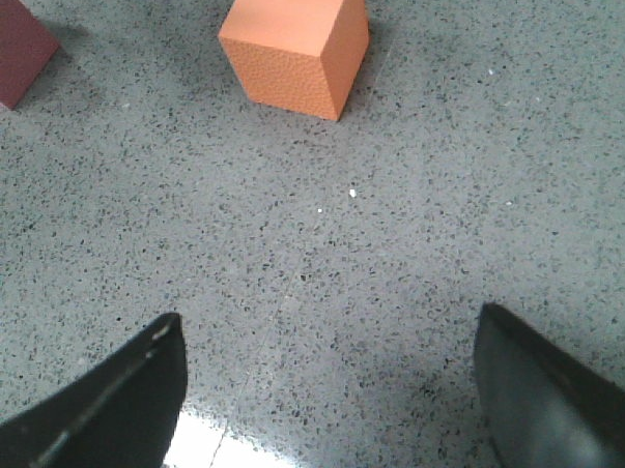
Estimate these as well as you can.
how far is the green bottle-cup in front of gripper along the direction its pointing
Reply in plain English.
This photo doesn't show any green bottle-cup.
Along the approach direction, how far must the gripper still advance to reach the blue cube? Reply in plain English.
I don't see any blue cube in this image.
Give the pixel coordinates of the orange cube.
[299, 37]
